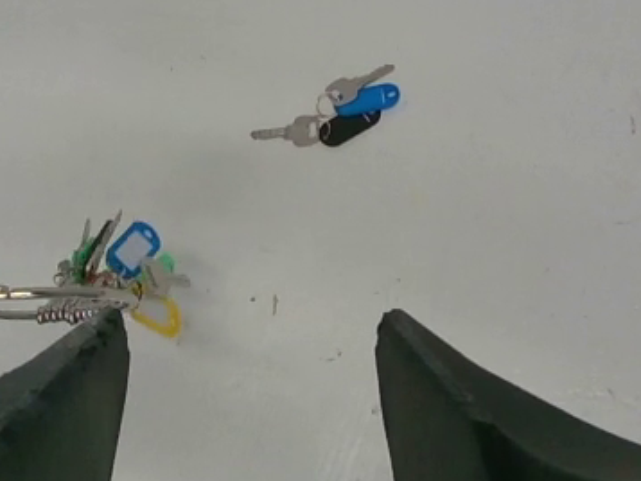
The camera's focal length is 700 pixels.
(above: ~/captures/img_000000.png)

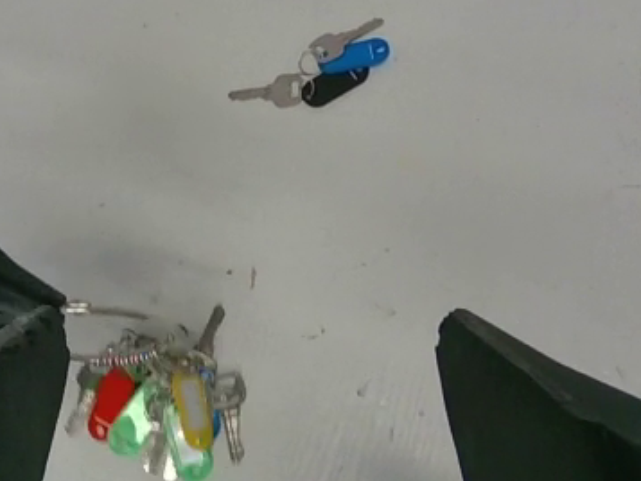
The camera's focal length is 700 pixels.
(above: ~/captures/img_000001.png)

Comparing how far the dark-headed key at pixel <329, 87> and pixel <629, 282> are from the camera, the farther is the dark-headed key at pixel <329, 87>.
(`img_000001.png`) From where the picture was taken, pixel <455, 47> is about 18.3 inches away.
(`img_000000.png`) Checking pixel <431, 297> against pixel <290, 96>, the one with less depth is pixel <431, 297>.
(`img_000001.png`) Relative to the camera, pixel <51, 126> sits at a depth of 20.1 inches.
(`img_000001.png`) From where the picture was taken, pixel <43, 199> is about 19.4 inches away.
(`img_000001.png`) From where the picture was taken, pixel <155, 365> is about 16.4 inches away.
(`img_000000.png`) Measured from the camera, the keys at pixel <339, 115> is 20.4 inches away.
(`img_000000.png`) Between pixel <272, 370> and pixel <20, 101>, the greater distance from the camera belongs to pixel <20, 101>.
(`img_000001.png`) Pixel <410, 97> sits 18.1 inches from the camera.
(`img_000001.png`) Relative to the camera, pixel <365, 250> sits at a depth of 17.1 inches.
